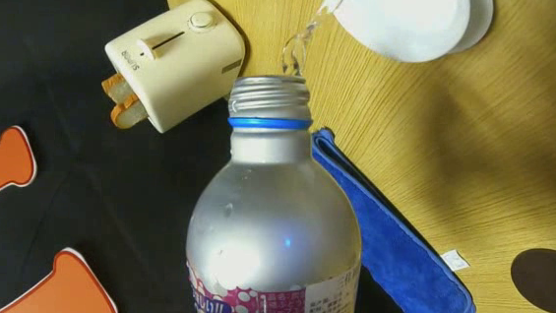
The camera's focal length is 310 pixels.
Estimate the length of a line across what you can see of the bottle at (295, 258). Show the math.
Actual size ≈ 5.6 cm
Opposite edges: (186, 258), (360, 258)
Size in the image = 360 − 186 = 174 px
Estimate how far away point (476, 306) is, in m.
0.319
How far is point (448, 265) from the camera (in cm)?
32.0
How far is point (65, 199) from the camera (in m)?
0.407
